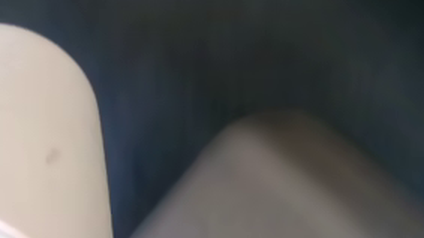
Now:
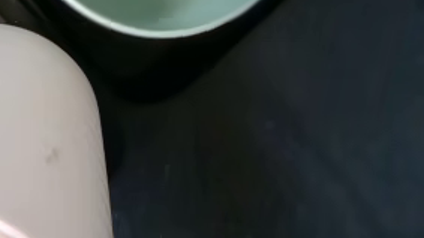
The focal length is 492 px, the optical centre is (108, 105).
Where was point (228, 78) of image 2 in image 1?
out of view
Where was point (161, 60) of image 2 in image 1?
out of view
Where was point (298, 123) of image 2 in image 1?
out of view
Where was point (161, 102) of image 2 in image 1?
out of view
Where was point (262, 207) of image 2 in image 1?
out of view
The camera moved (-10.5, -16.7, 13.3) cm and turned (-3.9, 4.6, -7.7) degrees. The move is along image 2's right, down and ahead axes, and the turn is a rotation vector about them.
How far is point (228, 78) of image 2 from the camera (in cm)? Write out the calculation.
Match in image 1: out of view, so can't triangulate
Depth by eye ≈ 21.9 cm
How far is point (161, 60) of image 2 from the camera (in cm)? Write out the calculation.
Match in image 1: out of view, so can't triangulate
Depth by eye ≈ 21.4 cm
